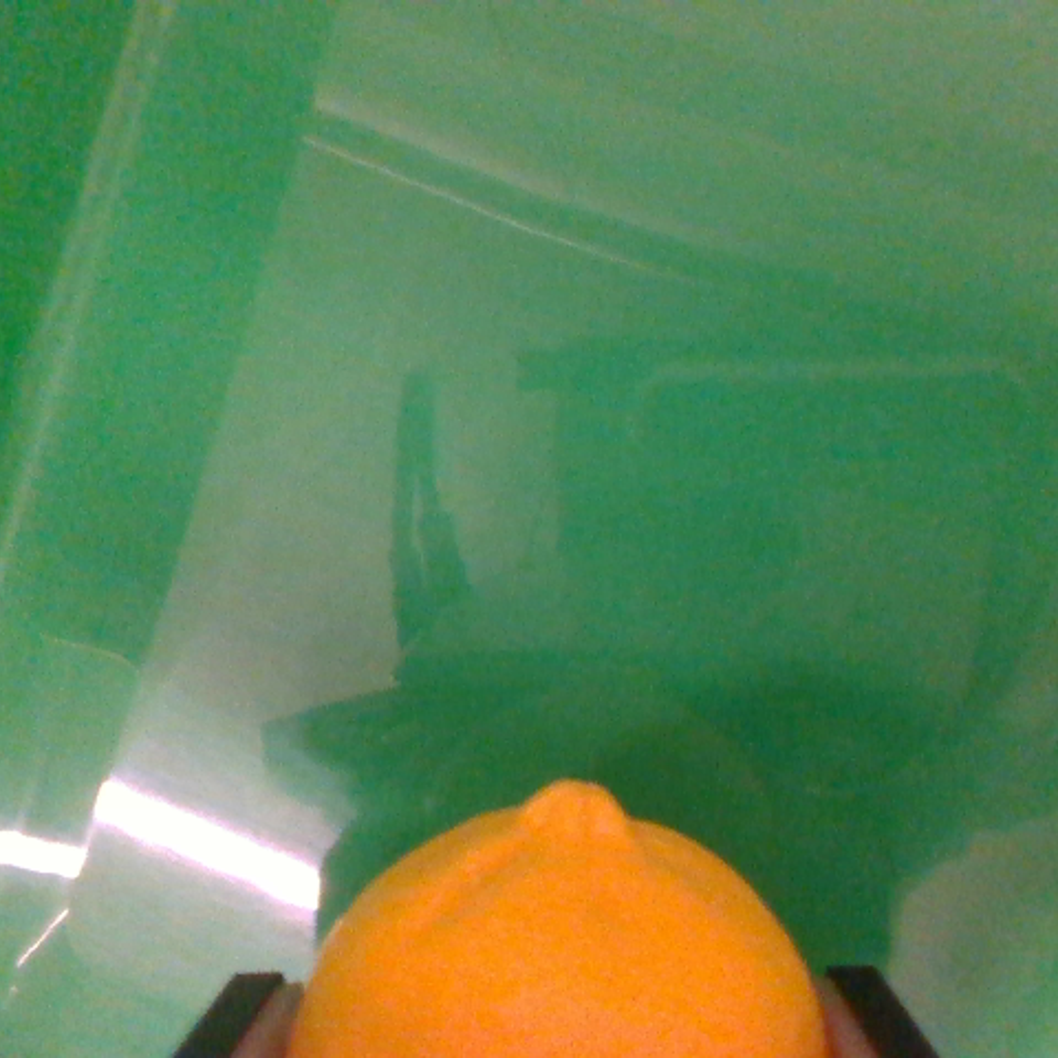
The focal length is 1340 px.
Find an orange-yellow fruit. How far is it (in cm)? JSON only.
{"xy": [563, 926], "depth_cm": 11.2}
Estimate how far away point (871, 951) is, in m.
0.156
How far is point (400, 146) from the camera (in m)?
0.152
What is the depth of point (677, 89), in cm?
14.9
